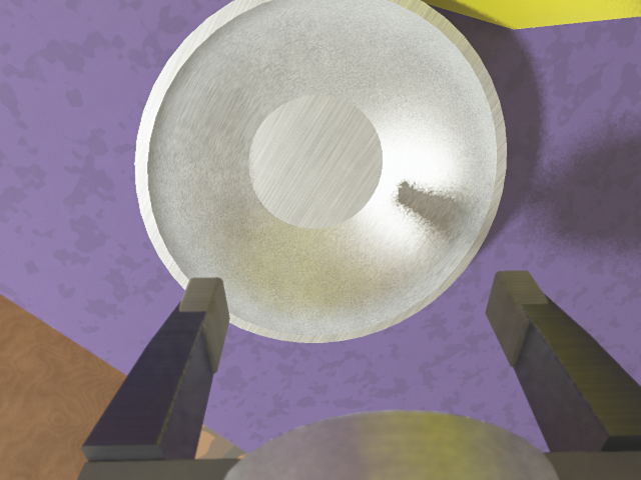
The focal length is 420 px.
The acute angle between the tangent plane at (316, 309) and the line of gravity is 32 degrees.
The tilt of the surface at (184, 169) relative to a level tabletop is 49 degrees.
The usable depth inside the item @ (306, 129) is 4 centimetres.
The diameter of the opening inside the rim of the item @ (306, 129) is 14 centimetres.
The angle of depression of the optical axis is 65 degrees.
